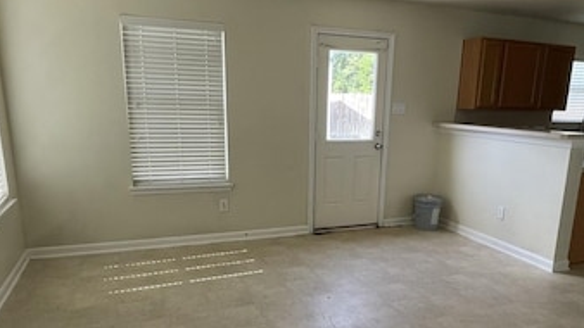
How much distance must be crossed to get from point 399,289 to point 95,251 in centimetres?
277

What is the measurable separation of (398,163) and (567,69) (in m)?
2.33

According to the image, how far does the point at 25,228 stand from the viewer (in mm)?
4068

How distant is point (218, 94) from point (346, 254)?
1946 mm

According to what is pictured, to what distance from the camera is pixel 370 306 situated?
3164mm

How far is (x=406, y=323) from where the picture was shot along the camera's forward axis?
2.90 meters

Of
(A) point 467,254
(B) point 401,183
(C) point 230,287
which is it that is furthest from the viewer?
(B) point 401,183

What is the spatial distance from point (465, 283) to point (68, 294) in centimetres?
307

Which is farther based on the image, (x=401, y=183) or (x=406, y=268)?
(x=401, y=183)

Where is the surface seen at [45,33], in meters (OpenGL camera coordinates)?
(-1.95, 1.02, -3.92)

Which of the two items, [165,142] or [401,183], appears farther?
[401,183]

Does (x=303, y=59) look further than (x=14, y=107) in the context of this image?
Yes

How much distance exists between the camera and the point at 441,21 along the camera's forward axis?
16.9 ft

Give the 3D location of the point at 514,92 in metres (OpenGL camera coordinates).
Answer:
(2.56, 0.81, -5.18)

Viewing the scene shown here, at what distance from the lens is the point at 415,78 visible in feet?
16.8

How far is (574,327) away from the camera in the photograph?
282cm

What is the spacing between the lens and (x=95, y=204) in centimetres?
421

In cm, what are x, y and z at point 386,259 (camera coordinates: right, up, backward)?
(89, -90, -413)

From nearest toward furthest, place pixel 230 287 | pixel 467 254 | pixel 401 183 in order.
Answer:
pixel 230 287 < pixel 467 254 < pixel 401 183

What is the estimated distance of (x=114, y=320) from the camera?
2979 mm

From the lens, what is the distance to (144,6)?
4.13 metres

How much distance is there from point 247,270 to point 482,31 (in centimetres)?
383

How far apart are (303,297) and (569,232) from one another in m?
2.44
